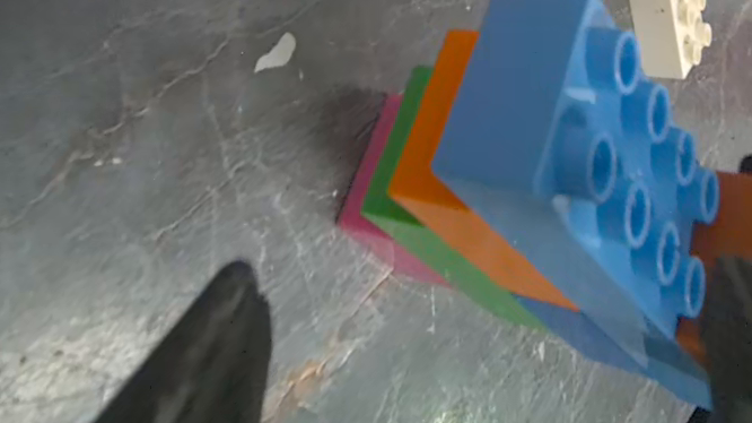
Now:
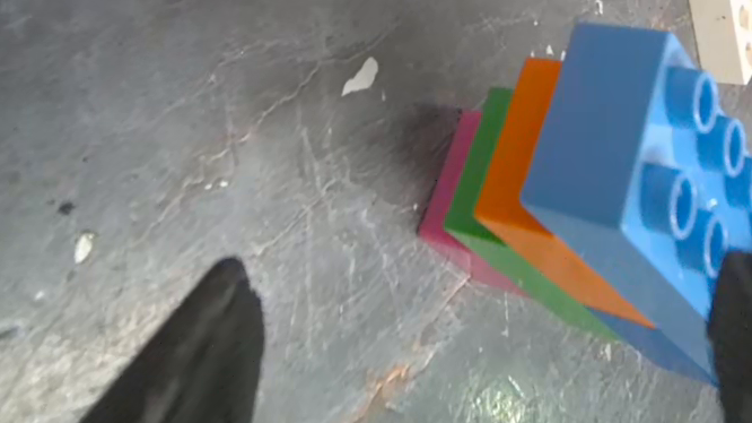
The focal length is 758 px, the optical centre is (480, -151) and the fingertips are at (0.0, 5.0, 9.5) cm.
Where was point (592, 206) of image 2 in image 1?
[504, 172]
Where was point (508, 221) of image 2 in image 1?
[424, 197]
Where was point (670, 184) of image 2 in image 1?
[587, 145]
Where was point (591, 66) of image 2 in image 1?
[508, 28]
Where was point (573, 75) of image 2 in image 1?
[489, 38]
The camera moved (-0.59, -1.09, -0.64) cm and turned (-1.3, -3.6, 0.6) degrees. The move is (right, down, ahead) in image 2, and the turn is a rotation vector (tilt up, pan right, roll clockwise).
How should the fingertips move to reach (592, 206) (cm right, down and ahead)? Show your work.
Match in image 1: (504, 172)
Lens distortion: small
Without the rotation = (504, 172) rotated by (1.3, 3.6, -0.6) degrees = (555, 153)
Disparity in y = 153 − 206 = -53 px
Pixels from centre = 153 − (-151) = 304 px
Depth = (focal length × move down − pixels from centre × move ahead) ÷ disparity = (758 × (-1.09) − 304 × (-0.64)) ÷ (-53) = (-826.22 − (-194.56)) ÷ (-53) = -631.66 ÷ (-53) = 11.9 cm
Right of the camera ≈ 1.8 cm
Down from the camera ≈ 5.2 cm
Offset = (right, down, depth) − fingertips = (1.8, 5.2, 11.9) − (0.0, 5.0, 9.5) = (1.8, 0.2, 2.4) cm
Between the fingers? no
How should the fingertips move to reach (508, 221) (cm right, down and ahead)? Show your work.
Match in image 1: (424, 197)
Lens distortion: small
Without the rotation = (424, 197) rotated by (1.3, 3.6, -0.6) degrees = (476, 176)
Disparity in y = 176 − 221 = -45 px
Pixels from centre = 176 − (-151) = 327 px
Depth = (focal length × move down − pixels from centre × move ahead) ÷ disparity = (758 × (-1.09) − 327 × (-0.64)) ÷ (-45) = (-826.22 − (-209.28)) ÷ (-45) = -616.94 ÷ (-45) = 13.7 cm
Right of the camera ≈ 0.5 cm
Down from the camera ≈ 6.3 cm
Offset = (right, down, depth) − fingertips = (0.5, 6.3, 13.7) − (0.0, 5.0, 9.5) = (0.5, 1.3, 4.2) cm
Between the fingers? no
